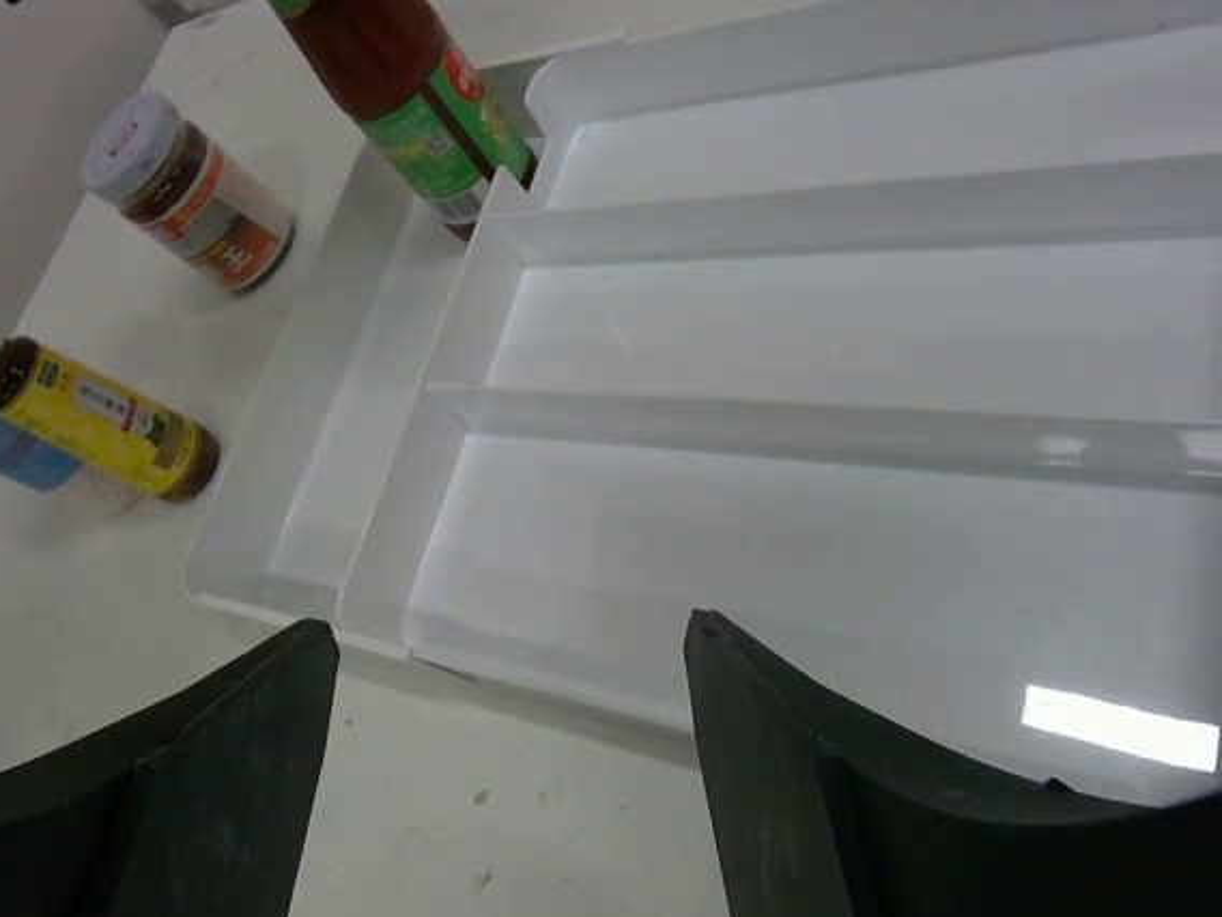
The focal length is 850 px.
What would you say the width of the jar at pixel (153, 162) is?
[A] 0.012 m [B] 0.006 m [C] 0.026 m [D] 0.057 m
D
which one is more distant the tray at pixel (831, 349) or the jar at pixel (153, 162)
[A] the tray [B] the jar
B
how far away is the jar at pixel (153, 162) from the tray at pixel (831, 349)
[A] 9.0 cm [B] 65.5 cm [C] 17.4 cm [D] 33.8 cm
D
